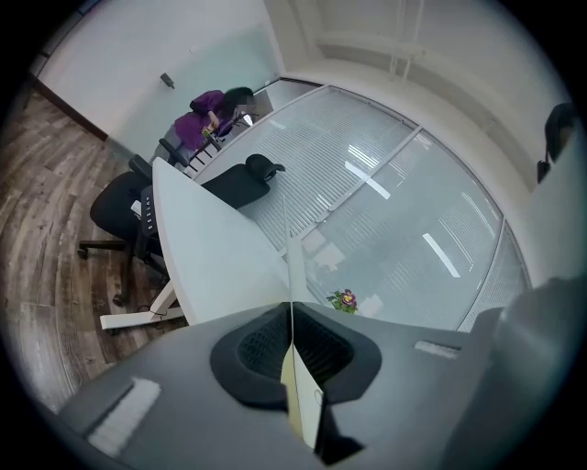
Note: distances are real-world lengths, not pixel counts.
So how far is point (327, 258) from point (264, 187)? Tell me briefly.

I get 489 millimetres.

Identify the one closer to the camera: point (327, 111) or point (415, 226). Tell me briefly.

Point (415, 226) is nearer the lens.

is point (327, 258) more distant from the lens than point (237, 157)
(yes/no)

no

